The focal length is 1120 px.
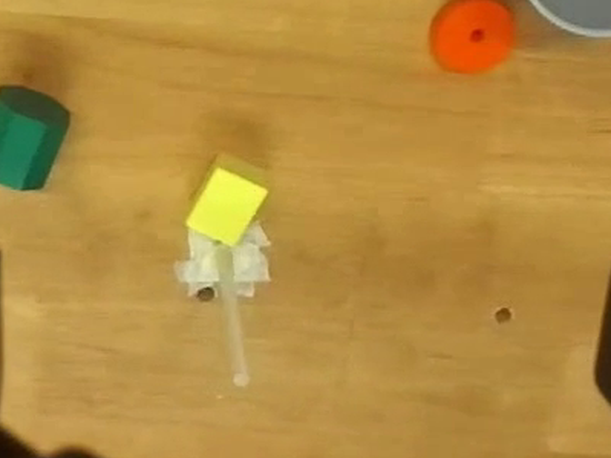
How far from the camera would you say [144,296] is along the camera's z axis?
0.592 meters

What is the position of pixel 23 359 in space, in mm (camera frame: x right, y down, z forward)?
(-151, 71, 595)

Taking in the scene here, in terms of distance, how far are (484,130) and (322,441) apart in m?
0.198

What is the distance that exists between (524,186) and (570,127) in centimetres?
3.6

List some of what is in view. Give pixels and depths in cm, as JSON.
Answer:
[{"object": "green many-sided block", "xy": [20, 138], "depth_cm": 50.1}, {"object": "yellow cube", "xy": [227, 199], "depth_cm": 54.1}, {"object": "flat orange disc", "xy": [470, 35], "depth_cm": 55.0}]

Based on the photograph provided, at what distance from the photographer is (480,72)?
56.6cm

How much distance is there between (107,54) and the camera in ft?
1.739

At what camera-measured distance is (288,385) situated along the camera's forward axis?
632 millimetres

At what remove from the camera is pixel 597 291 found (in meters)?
0.638

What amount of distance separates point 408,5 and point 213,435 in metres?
0.260

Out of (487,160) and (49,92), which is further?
(487,160)

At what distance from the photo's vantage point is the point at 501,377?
2.144ft

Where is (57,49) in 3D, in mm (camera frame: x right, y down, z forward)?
(-118, -86, 524)

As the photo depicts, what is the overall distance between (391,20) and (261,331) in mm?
180

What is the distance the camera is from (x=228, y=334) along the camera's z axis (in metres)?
0.610

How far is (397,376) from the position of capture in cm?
64.1

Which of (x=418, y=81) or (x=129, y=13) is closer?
(x=129, y=13)

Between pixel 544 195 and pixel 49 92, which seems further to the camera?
pixel 544 195
